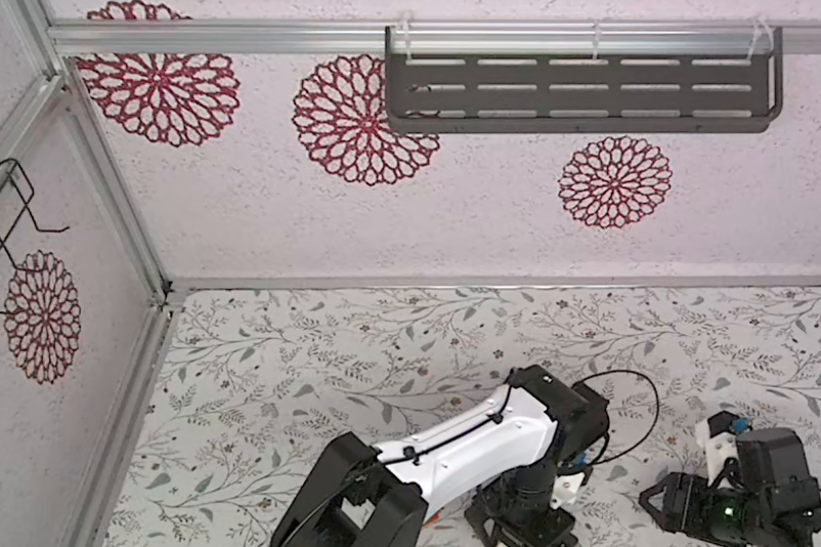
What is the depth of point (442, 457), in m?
0.600
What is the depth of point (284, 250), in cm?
123.2
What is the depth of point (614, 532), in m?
0.967
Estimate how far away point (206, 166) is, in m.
1.107
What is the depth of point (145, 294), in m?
1.258
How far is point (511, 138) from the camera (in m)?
1.092
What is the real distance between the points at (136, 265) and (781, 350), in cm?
102.1
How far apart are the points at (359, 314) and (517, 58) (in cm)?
46.4
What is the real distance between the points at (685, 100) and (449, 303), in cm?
47.0
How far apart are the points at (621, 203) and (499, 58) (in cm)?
31.8
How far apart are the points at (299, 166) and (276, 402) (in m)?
0.344
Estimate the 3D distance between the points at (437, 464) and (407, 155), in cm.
64.0
